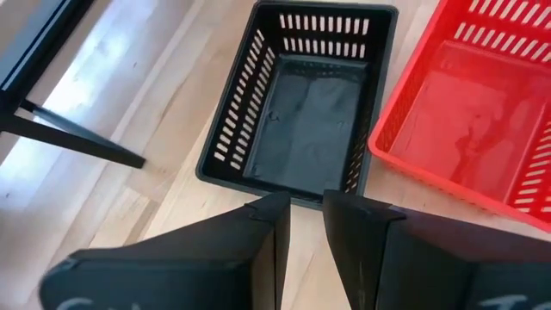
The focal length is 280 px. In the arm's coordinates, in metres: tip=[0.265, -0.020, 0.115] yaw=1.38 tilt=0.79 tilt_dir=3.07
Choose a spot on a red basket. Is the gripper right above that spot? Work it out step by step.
Red basket: pixel (461, 133)
Going straight down, the gripper lands at: (309, 245)
Offset right in the picture ~ 0.122 m
Offset up in the picture ~ 0.080 m
Picture right, in the arm's axes = (cos(yaw), sin(yaw)) = (cos(1.38), sin(1.38)) = (0.190, 0.982)
Picture up, in the arm's axes = (-sin(yaw), cos(yaw)) = (-0.982, 0.190)
Move = offset right * picture right + offset up * picture up = 0.122 * (0.190, 0.982) + 0.080 * (-0.982, 0.190) = (-0.055, 0.135) m
New position = tip + move = (0.265, -0.020) + (-0.055, 0.135) = (0.210, 0.115) m
Length of the move = sqrt((-0.055)**2 + 0.135**2) = 0.146 m
Lined up (within 0.02 m)? 0.146 >= 0.02, so no
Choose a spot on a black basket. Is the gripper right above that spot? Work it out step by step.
Black basket: pixel (297, 112)
Going straight down, the gripper lands at: (309, 245)
Offset right in the picture ~ -0.006 m
Offset up in the picture ~ 0.114 m
Picture right, in the arm's axes = (cos(yaw), sin(yaw)) = (cos(1.38), sin(1.38)) = (0.190, 0.982)
Picture up, in the arm's axes = (-sin(yaw), cos(yaw)) = (-0.982, 0.190)
Move = offset right * picture right + offset up * picture up = -0.006 * (0.190, 0.982) + 0.114 * (-0.982, 0.190) = (-0.113, 0.016) m
New position = tip + move = (0.265, -0.020) + (-0.113, 0.016) = (0.152, -0.004) m
Length of the move = sqrt((-0.113)**2 + 0.016**2) = 0.114 m
Lined up (within 0.02 m)? 0.114 >= 0.02, so no
